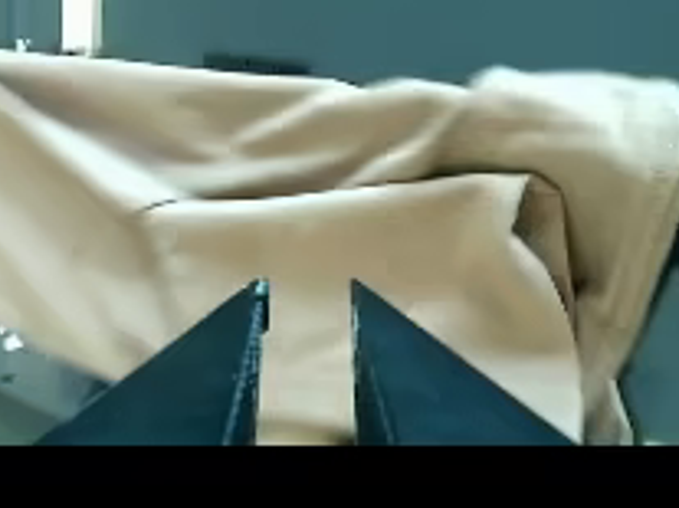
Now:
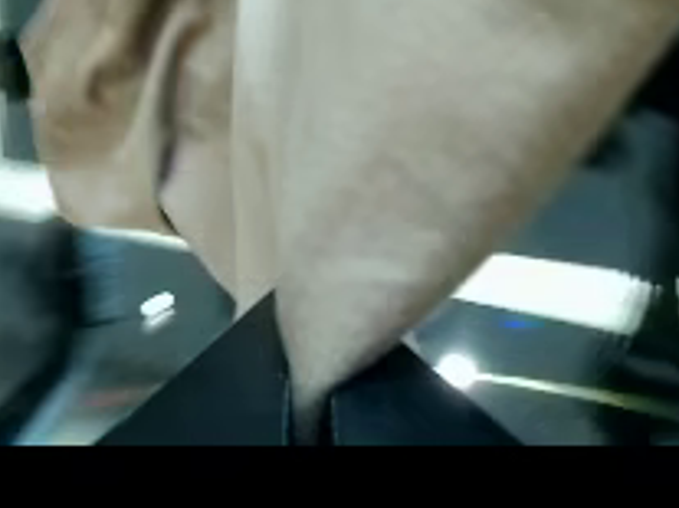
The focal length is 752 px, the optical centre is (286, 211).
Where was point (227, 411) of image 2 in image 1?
on the gripper
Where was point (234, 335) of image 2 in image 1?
on the gripper
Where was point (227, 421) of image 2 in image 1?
on the gripper
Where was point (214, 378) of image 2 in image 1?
on the gripper
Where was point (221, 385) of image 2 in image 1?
on the gripper
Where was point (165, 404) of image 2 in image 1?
on the gripper
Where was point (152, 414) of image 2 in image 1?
on the gripper
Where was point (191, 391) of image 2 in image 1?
on the gripper
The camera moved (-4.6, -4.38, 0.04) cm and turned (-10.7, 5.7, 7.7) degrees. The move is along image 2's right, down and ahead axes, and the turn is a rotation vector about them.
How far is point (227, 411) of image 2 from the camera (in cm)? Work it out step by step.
Same point in image 1: it moves with the camera, so can't triangulate
Depth by eye ≈ 10.6 cm
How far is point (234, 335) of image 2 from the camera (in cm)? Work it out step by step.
Same point in image 1: it moves with the camera, so can't triangulate
Depth by eye ≈ 13.4 cm
